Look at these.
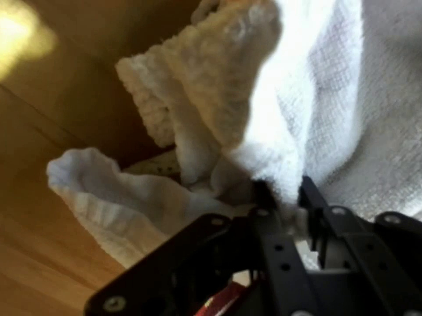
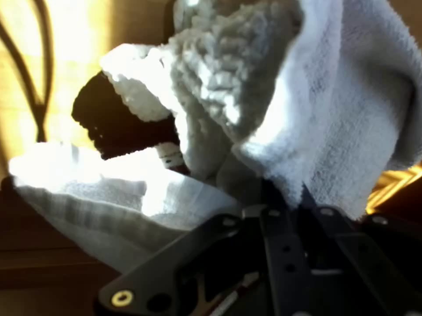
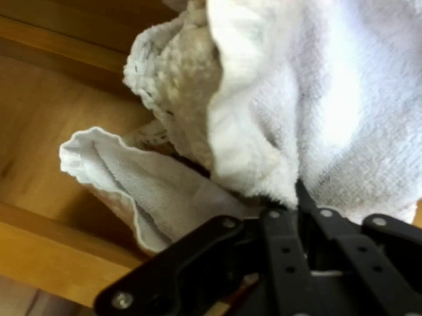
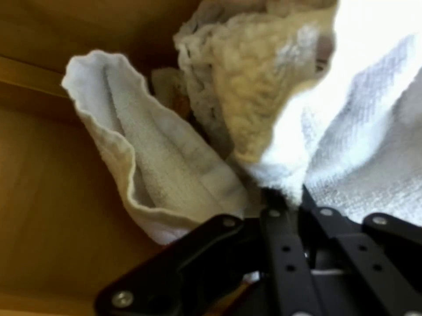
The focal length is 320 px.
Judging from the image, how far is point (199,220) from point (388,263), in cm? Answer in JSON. {"value_cm": 8.4}
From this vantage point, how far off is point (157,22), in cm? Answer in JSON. {"value_cm": 17.6}
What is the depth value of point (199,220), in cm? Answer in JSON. {"value_cm": 15.2}
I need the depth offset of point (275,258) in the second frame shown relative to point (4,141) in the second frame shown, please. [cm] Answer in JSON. {"value_cm": -13.3}
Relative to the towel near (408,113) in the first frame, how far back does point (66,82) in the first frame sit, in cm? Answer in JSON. {"value_cm": 3.1}
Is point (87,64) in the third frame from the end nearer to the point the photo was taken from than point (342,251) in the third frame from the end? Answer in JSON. {"value": false}
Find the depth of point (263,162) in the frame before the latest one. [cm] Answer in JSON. {"value_cm": 13.2}
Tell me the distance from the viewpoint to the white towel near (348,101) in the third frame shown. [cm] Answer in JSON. {"value_cm": 13.4}
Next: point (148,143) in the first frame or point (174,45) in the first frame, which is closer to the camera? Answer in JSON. {"value": "point (174,45) in the first frame"}
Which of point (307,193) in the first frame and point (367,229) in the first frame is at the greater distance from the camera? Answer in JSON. {"value": "point (307,193) in the first frame"}
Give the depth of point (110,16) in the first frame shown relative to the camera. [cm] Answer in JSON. {"value_cm": 16.5}
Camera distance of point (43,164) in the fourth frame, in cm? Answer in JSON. {"value_cm": 25.5}
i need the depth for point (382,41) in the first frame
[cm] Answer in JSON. {"value_cm": 14.7}
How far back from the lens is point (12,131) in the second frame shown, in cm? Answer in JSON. {"value_cm": 21.9}
